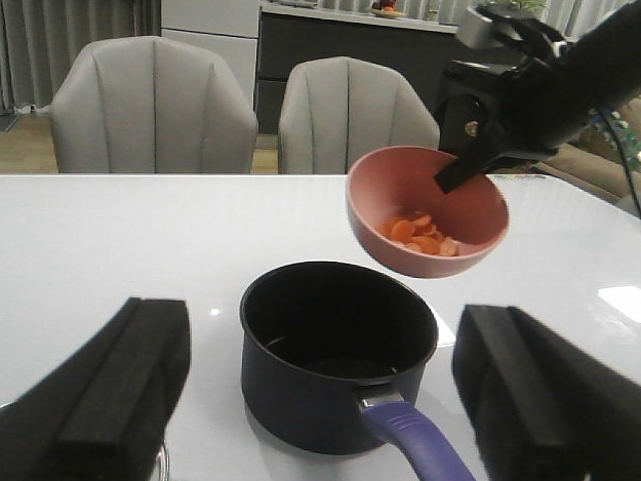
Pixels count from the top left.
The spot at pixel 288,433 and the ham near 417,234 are 0.194 m apart.
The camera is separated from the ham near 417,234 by 0.437 m.
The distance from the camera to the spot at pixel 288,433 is 0.408 m.
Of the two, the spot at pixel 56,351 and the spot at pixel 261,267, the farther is the spot at pixel 261,267.
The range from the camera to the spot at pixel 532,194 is 1.043 m.
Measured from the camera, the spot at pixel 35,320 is 0.517 m away.
